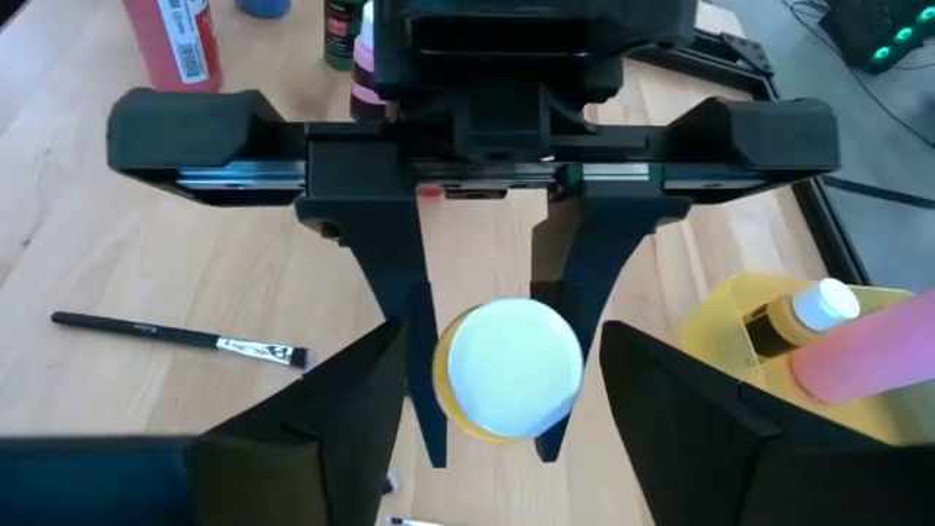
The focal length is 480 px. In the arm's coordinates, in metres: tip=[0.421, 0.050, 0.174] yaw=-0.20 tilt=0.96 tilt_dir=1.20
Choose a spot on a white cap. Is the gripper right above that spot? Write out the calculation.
White cap: at (514, 352)
Spot straight below the gripper: (511, 340)
Error right in the image ≈ -0.003 m
Error up in the image ≈ -0.009 m
Image right, in the arm's axes = (cos(yaw), sin(yaw)) = (cos(-0.20), sin(-0.20)) = (0.980, -0.199)
Image up, in the arm's axes = (-sin(yaw), cos(yaw)) = (0.199, 0.980)
Move = error right × image right + error up × image up = -0.003 × (0.980, -0.199) + (-0.009) × (0.199, 0.980) = (-0.005, -0.008) m
New position = tip + move = (0.421, 0.050) + (-0.005, -0.008) = (0.416, 0.042) m
Distance to move = √((-0.005)² + (-0.008)²) = 0.009 m
Lined up (within 0.02 m)? 0.009 < 0.02, so yes
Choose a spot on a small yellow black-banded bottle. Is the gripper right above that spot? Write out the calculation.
Small yellow black-banded bottle: at (786, 322)
Spot straight below the gripper: (511, 340)
Error right in the image ≈ 0.229 m
Error up in the image ≈ 0.087 m
Image right, in the arm's axes = (cos(yaw), sin(yaw)) = (cos(-0.20), sin(-0.20)) = (0.980, -0.199)
Image up, in the arm's axes = (-sin(yaw), cos(yaw)) = (0.199, 0.980)
Move = error right × image right + error up × image up = 0.229 × (0.980, -0.199) + 0.087 × (0.199, 0.980) = (0.242, 0.040) m
New position = tip + move = (0.421, 0.050) + (0.242, 0.040) = (0.663, 0.090) m
Distance to move = √(0.242² + 0.040²) = 0.245 m
Lined up (within 0.02 m)? 0.245 ≥ 0.02, so no
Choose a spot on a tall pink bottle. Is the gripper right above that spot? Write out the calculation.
Tall pink bottle: at (170, 22)
Spot straight below the gripper: (511, 340)
Error right in the image ≈ -0.179 m
Error up in the image ≈ 0.245 m
Image right, in the arm's axes = (cos(yaw), sin(yaw)) = (cos(-0.20), sin(-0.20)) = (0.980, -0.199)
Image up, in the arm's axes = (-sin(yaw), cos(yaw)) = (0.199, 0.980)
Move = error right × image right + error up × image up = -0.179 × (0.980, -0.199) + 0.245 × (0.199, 0.980) = (-0.127, 0.276) m
New position = tip + move = (0.421, 0.050) + (-0.127, 0.276) = (0.294, 0.326) m
Distance to move = √((-0.127)² + 0.276²) = 0.304 m
Lined up (within 0.02 m)? 0.304 ≥ 0.02, so no
